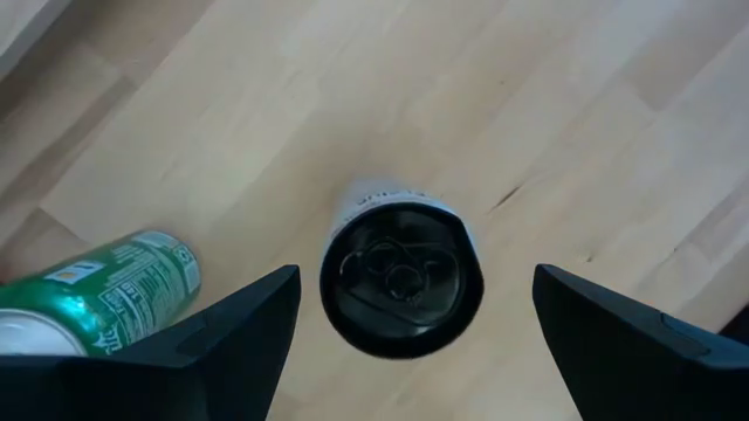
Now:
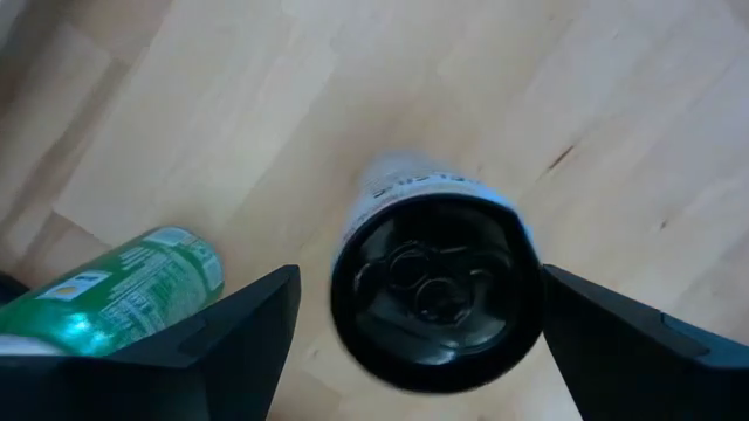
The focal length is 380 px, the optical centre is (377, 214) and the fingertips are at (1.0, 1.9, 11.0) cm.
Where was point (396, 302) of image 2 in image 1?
[370, 283]
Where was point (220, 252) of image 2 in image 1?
[200, 257]
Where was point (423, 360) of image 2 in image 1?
[389, 332]
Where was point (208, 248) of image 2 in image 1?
[189, 253]
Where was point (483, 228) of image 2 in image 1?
[438, 231]
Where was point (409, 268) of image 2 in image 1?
[382, 257]
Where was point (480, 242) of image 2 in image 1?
[434, 241]
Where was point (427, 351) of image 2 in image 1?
[393, 324]
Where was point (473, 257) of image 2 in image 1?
[429, 252]
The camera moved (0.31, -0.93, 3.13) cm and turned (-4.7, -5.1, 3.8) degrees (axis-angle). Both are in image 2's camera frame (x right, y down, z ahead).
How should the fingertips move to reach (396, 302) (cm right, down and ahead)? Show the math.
In image 1: (370, 283)
Lens distortion: small
Without the rotation = (370, 283) rotated by (4.7, 5.1, -3.8) degrees = (407, 251)
Disparity in y = 251 - 302 = -51 px
Pixels from centre = 251 - 214 = 37 px
Depth = (focal length * move down - pixels from centre * move ahead) / disparity = (380 * (-0.93) - 37 * 3.13) / (-51) = (-353.4 - 115.81) / (-51) = -469.21 / (-51) = 9.2 cm
Right of the camera = (x - centre x) * depth / focal length = (396 - 377) * 9.2 / 380 = 0.5 cm
Down from the camera = (y - centre y) * depth / focal length = (302 - 214) * 9.2 / 380 = 2.1 cm
From the fingertips = (right, down, depth) - fingertips = (0.5, 2.1, 9.2) - (1.0, 1.9, 11.0) = (-0.5, 0.2, -1.8) cm
Between the fingers? yes
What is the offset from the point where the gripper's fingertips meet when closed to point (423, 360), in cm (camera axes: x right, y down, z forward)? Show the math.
In image 1: (389, 332)
Lens distortion: small
Without the rotation = (389, 332) rotated by (4.7, 5.1, -3.8) degrees = (429, 297)
Disparity in y = 297 - 360 = -63 px
Pixels from centre = 297 - 214 = 83 px
Depth = (focal length * move down - pixels from centre * move ahead) / disparity = (380 * (-0.93) - 83 * 3.13) / (-63) = (-353.4 - 259.79) / (-63) = -613.19 / (-63) = 9.7 cm
Right of the camera = (x - centre x) * depth / focal length = (423 - 377) * 9.7 / 380 = 1.2 cm
Down from the camera = (y - centre y) * depth / focal length = (360 - 214) * 9.7 / 380 = 3.7 cm
From the fingertips = (right, down, depth) - fingertips = (1.2, 3.7, 9.7) - (1.0, 1.9, 11.0) = (0.2, 1.8, -1.3) cm
Between the fingers? maybe
